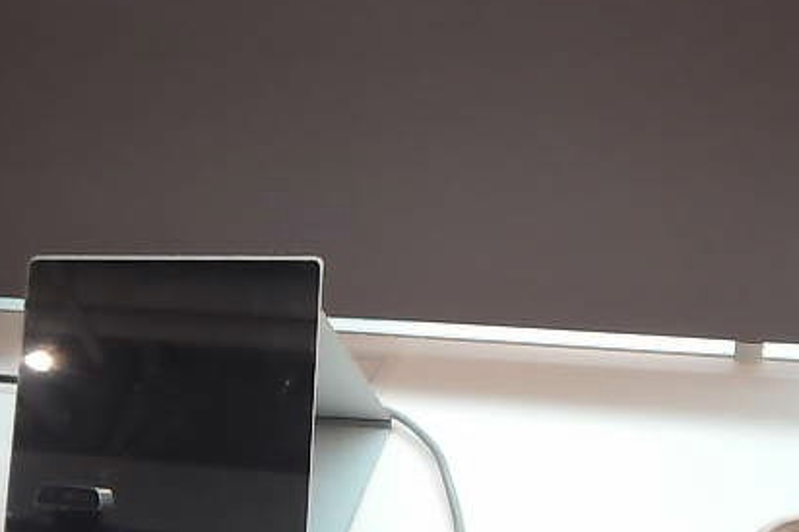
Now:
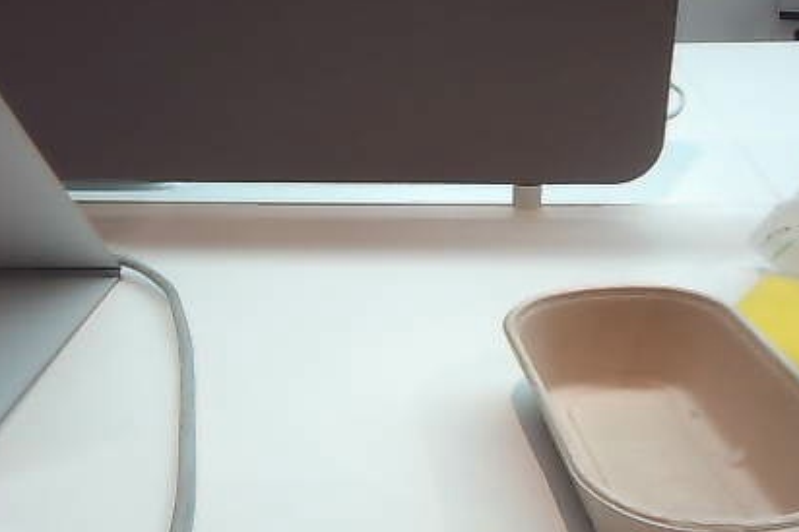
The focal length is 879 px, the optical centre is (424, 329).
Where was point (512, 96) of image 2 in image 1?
[741, 269]
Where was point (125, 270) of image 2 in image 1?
[394, 423]
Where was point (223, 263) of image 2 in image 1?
[475, 414]
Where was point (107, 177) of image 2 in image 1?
[369, 316]
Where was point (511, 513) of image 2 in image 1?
out of view
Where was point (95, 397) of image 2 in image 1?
out of view
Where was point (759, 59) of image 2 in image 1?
out of view
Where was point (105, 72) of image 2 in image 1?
[376, 237]
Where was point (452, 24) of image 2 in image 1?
[688, 208]
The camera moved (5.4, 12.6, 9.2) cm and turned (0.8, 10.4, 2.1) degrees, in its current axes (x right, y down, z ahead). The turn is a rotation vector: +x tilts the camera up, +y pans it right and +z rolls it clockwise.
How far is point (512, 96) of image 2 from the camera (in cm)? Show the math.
Same point in image 1: (741, 269)
Lens distortion: small
With the camera's turn undone = (741, 269) rotated by (-0.8, -10.4, -2.1) degrees = (568, 276)
Shift in y = 276 − 96 = 180 px
Pixels from centre = 276 − 329 = -53 px
Depth = (focal length × move down − pixels from centre × move ahead) ÷ shift = (879 × 12.6 − (-53) × 9.2) ÷ 180 = (11075.4 − (-487.6)) ÷ 180 = 11563 ÷ 180 = 64.2 cm
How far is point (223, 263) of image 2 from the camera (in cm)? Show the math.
Same point in image 1: (475, 414)
Lens distortion: small
With the camera's turn undone = (475, 414) rotated by (-0.8, -10.4, -2.1) degrees = (318, 428)
Shift in y = 428 − 263 = 165 px
Pixels from centre = 428 − 329 = 99 px
Depth = (focal length × move down − pixels from centre × move ahead) ÷ shift = (879 × 12.6 − 99 × 9.2) ÷ 165 = (11075.4 − 910.8) ÷ 165 = 10164.6 ÷ 165 = 61.6 cm
